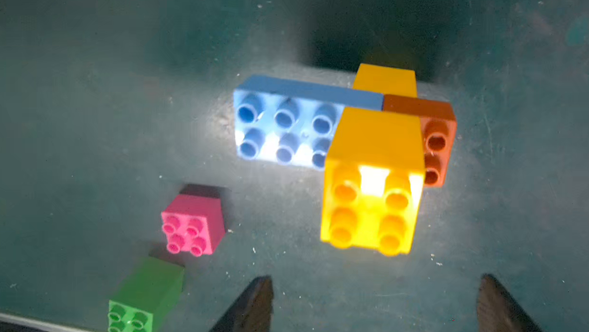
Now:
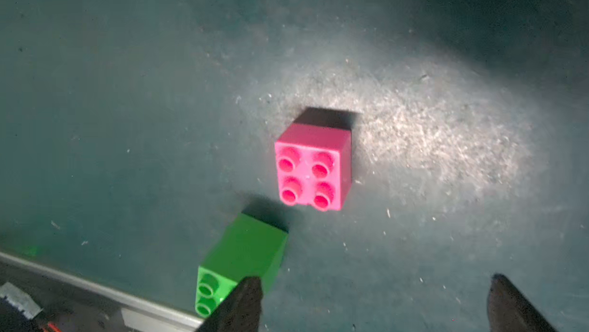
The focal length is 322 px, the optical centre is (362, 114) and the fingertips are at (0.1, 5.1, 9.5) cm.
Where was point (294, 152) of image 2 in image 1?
[175, 218]
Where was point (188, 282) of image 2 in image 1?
[104, 311]
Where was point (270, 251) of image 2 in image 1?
[170, 282]
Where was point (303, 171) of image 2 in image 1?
[182, 231]
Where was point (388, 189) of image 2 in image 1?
[251, 234]
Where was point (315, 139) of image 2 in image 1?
[191, 207]
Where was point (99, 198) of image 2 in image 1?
[25, 249]
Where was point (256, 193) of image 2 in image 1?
[157, 241]
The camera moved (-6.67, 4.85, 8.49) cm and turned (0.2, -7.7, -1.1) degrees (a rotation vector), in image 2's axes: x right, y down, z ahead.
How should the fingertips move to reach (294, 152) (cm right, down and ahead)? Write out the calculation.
Match in image 1: (175, 218)
Lens distortion: small
Without the rotation = (175, 218) rotated by (-0.2, 7.7, 1.1) degrees = (227, 209)
Disparity in x = 227 - 294 = -67 px
Pixels from centre = 227 - 362 = -135 px
Depth = (focal length × move right - pixels from centre × move ahead) / disparity = (322 × (-6.67) - (-135) × 8.49) / (-67) = (-2147.74 - (-1146.15)) / (-67) = -1001.59 / (-67) = 14.9 cm
Right of the camera ≈ -3.2 cm
Down from the camera ≈ 1.6 cm
Offset = (right, down, depth) - fingertips = (-3.2, 1.6, 14.9) - (0.1, 5.1, 9.5) = (-3.3, -3.5, 5.4) cm
Between the fingers? no
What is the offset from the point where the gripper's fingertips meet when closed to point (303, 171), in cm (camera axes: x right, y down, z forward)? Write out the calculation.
Match in image 1: (182, 231)
Lens distortion: small
Without the rotation = (182, 231) rotated by (-0.2, 7.7, 1.1) degrees = (233, 222)
Disparity in x = 233 - 303 = -70 px
Pixels from centre = 233 - 362 = -129 px
Depth = (focal length × move right - pixels from centre × move ahead) / disparity = (322 × (-6.67) - (-129) × 8.49) / (-70) = (-2147.74 - (-1095.21)) / (-70) = -1052.53 / (-70) = 15.0 cm
Right of the camera ≈ -2.7 cm
Down from the camera ≈ 2.5 cm
Offset = (right, down, depth) - fingertips = (-2.7, 2.5, 15.0) - (0.1, 5.1, 9.5) = (-2.8, -2.6, 5.5) cm
Between the fingers? no
